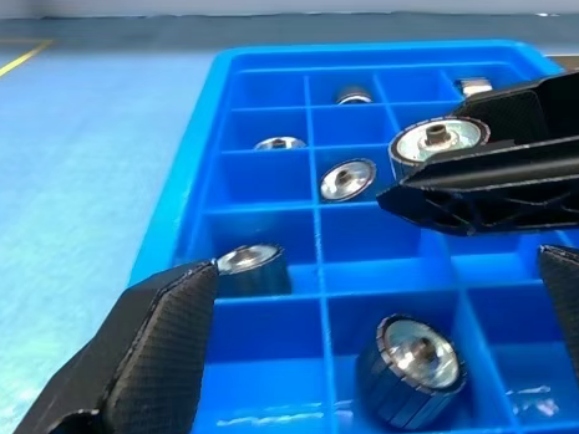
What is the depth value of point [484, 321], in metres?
Close to 0.191 metres.
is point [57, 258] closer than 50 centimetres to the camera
yes
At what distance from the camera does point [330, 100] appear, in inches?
Maybe 13.7 inches.
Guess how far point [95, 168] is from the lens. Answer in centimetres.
33.9 centimetres or so.
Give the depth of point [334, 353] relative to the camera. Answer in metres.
Its depth is about 0.194 metres.
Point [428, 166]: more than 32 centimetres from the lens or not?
no
